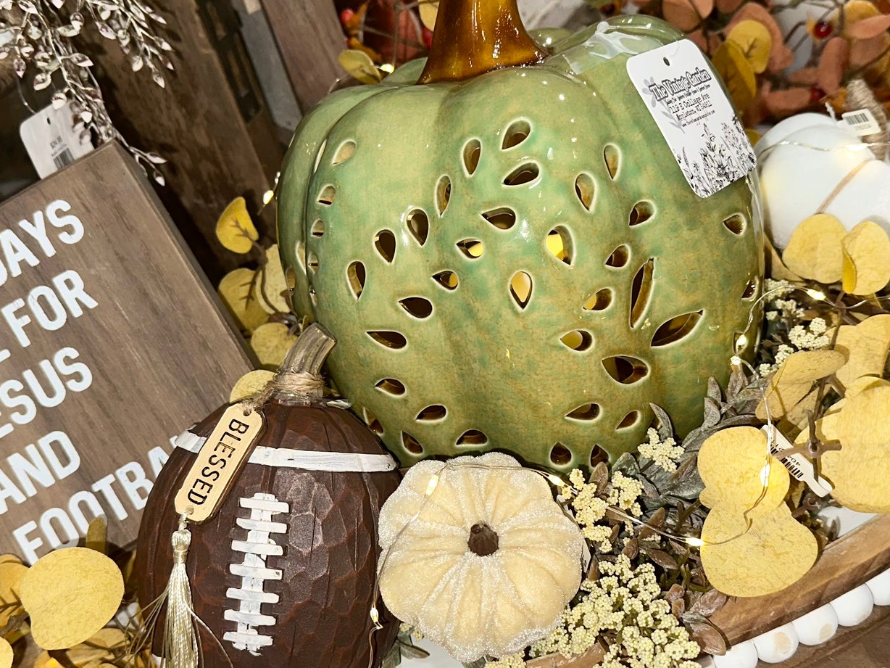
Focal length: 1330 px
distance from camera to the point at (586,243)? 22.9 inches.
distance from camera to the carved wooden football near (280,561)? 23.4 inches.
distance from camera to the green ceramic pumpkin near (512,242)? 22.9 inches.
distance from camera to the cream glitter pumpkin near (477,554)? 23.2 inches.
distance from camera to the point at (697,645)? 22.7 inches.
